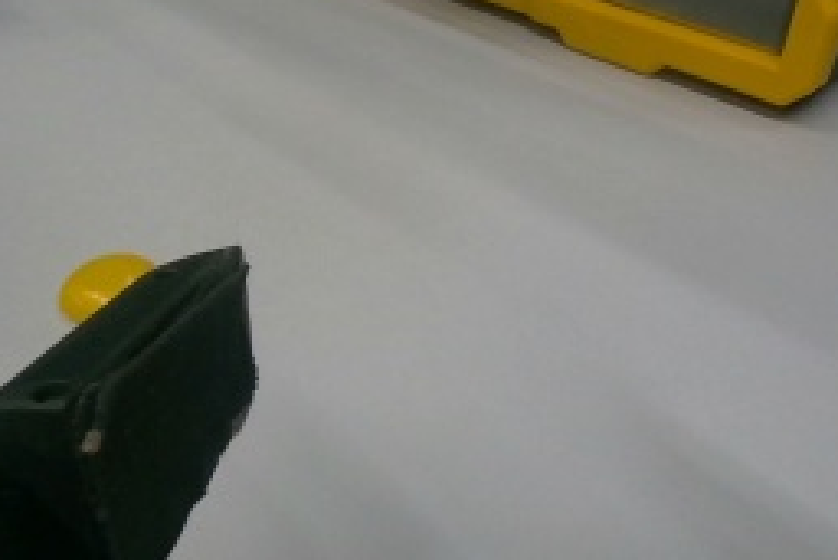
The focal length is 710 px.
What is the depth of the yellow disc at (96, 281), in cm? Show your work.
Physical size ~ 2.5 cm
Edges: (64, 307), (133, 253)
Size in the image = sqrt((133 - 64)**2 + (307 - 253)**2) = 88 px
Depth = focal length * physical size / size in the image = 710 * 2.5 / 88 = 20.2 cm
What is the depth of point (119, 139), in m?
0.286
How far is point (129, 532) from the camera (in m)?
0.068
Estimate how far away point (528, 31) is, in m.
0.394
